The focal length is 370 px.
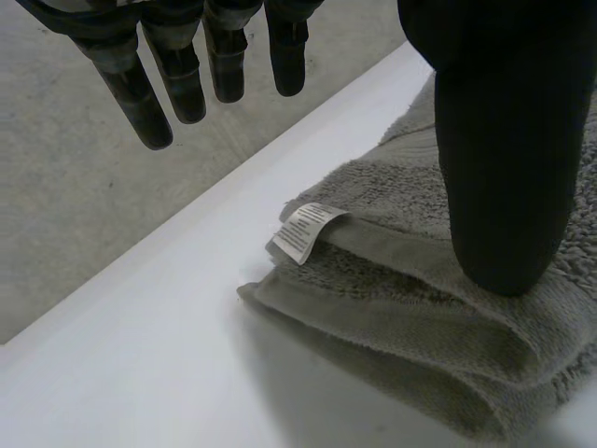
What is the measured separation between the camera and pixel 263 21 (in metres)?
0.639

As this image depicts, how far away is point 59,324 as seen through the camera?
476mm

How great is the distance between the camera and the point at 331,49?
70.3 cm

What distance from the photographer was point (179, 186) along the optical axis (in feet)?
2.070

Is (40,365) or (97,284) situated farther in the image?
(97,284)

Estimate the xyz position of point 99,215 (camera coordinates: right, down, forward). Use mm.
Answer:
(-323, -19, 587)

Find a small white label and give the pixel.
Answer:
(308, 229)

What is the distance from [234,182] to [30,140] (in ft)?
0.987

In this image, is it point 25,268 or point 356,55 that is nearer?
point 25,268

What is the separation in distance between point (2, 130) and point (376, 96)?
0.563m

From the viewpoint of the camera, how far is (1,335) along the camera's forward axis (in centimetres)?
56.0

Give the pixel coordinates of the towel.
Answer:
(401,318)

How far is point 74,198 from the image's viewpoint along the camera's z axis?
568 millimetres

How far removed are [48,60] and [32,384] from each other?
43.8cm

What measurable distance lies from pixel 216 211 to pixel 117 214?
0.186 m

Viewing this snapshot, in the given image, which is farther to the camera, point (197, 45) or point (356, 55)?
point (356, 55)

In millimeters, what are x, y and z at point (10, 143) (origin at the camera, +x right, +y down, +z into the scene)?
(-415, -121, 522)

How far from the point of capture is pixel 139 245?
1.957ft

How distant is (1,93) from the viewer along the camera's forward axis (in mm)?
508
